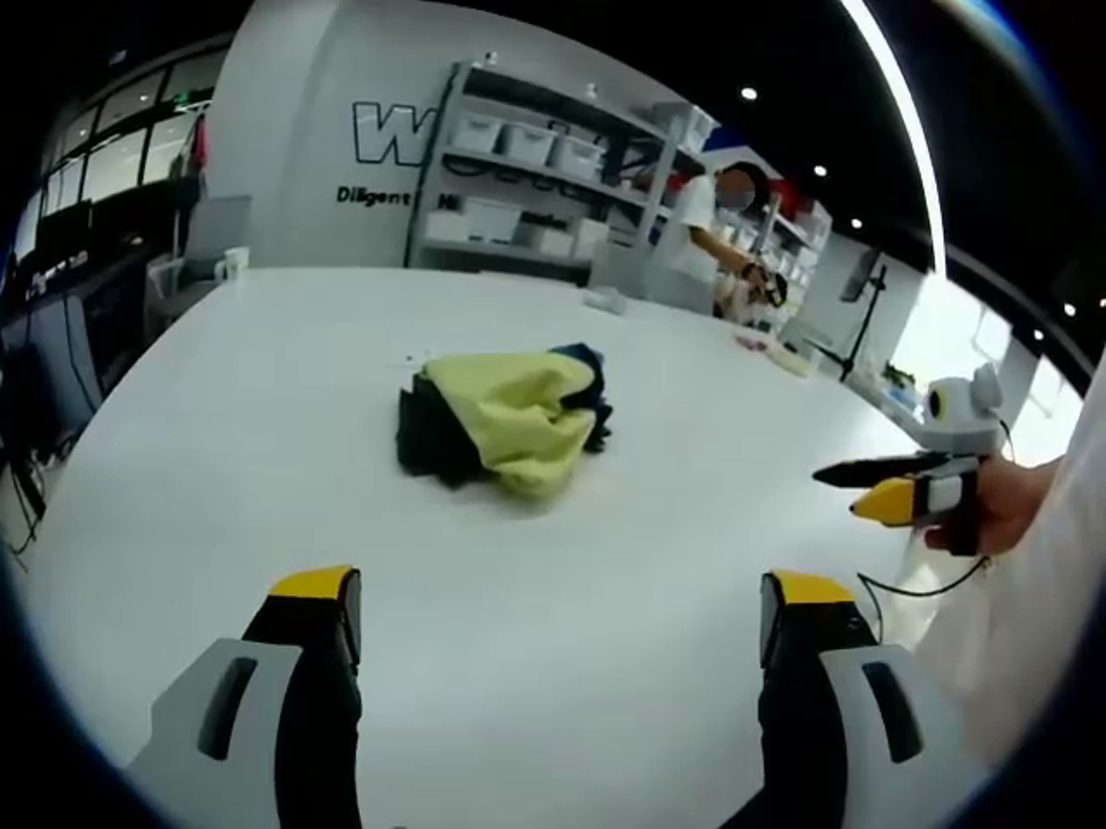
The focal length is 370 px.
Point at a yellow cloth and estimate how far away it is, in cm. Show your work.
Location: (505, 396)
Endpoints: (508, 354), (508, 487)
Span in pixels = 487 - 354 = 133 px
Real span ≈ 12.1 cm
Distance = focal length × real span / span in pixels = 370 × 12.1 / 133 = 33.7 cm
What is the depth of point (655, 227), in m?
2.909
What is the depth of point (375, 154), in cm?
177.6
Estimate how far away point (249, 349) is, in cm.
38.1
